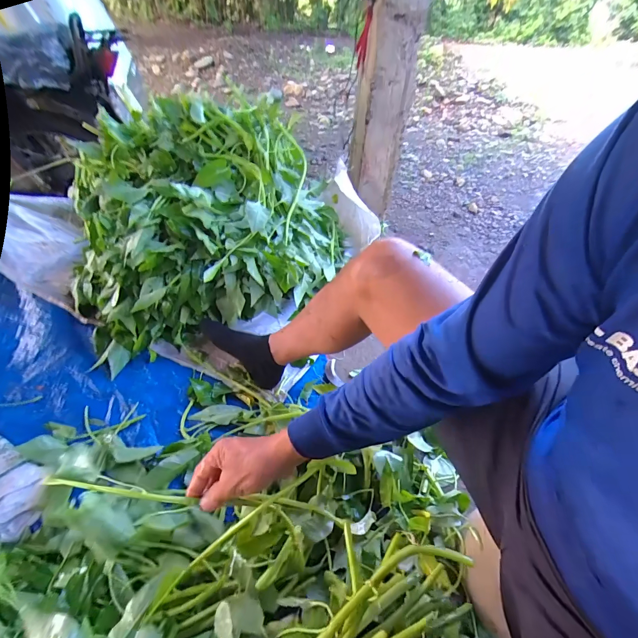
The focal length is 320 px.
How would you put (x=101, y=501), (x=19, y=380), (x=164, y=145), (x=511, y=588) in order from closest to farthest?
1. (x=511, y=588)
2. (x=101, y=501)
3. (x=19, y=380)
4. (x=164, y=145)

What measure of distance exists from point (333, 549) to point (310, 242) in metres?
0.76

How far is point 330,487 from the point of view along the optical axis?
619 millimetres

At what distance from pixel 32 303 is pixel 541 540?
124.7 cm

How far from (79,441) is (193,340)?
0.33 metres

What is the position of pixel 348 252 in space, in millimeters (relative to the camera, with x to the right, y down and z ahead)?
(106, -239, 1170)

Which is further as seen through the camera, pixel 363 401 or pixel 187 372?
pixel 187 372

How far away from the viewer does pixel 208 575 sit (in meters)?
0.53

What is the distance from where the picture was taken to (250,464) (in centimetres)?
41.2

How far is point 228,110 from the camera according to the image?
0.89 m

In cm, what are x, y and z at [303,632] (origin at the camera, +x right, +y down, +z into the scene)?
(-1.7, 34.4, 35.6)

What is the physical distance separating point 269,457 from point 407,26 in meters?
1.28

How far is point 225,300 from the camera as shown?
34.74 inches

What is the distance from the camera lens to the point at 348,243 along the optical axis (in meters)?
1.18

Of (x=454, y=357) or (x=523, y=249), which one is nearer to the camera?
(x=523, y=249)

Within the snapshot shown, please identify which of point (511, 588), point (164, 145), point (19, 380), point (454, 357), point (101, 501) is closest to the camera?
point (454, 357)

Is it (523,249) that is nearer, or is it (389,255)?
(523,249)

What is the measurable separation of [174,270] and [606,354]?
82.6cm

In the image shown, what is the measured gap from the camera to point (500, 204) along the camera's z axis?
2.29 m

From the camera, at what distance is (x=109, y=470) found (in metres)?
0.65

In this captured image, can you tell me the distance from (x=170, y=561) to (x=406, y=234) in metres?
1.71

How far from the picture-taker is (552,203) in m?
0.22

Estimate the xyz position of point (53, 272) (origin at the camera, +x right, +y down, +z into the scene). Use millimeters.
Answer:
(-847, -147, 1035)
